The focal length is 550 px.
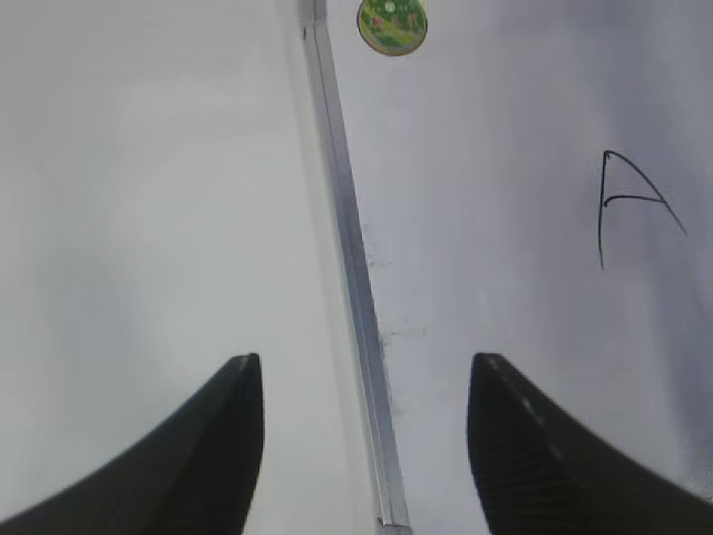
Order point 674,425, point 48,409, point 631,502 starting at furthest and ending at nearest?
point 674,425 → point 48,409 → point 631,502

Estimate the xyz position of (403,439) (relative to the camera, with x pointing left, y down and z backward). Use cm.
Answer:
(-3.3, 13.3, -38.5)

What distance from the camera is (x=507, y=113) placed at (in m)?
0.449

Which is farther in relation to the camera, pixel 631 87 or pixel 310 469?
pixel 631 87

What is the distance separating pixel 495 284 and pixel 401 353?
0.300 ft

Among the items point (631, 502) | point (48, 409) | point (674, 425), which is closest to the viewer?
point (631, 502)

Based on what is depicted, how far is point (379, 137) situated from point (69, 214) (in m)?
0.228

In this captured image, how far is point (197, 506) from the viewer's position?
7.8cm

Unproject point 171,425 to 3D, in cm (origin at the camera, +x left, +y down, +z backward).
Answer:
(2.9, 2.8, -8.8)

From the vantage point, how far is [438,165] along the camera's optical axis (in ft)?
1.411

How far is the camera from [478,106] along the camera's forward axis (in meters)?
0.446

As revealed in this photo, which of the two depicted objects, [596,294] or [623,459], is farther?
[596,294]

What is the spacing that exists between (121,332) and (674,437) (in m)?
0.415

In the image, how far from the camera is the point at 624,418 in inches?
16.54

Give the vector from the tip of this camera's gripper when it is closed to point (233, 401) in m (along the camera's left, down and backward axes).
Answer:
(0.024, -0.009, 0.025)

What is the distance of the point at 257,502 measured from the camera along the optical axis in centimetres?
36.5

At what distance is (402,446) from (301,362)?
3.61 inches

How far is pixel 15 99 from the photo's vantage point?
38.8 centimetres

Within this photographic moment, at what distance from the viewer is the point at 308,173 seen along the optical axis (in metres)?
0.417

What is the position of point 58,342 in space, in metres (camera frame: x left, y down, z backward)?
(0.195, 0.061, -0.362)

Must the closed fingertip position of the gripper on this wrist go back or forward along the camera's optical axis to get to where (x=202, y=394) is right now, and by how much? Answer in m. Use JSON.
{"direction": "back", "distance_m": 0.022}

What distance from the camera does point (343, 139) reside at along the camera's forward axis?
1.384 feet

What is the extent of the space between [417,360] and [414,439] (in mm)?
54

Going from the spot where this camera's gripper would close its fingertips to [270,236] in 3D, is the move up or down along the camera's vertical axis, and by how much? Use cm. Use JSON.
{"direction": "up", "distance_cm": 4.5}

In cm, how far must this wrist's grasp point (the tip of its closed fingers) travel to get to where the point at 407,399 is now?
28.3

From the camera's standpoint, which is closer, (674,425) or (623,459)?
(623,459)

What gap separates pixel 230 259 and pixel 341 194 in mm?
96
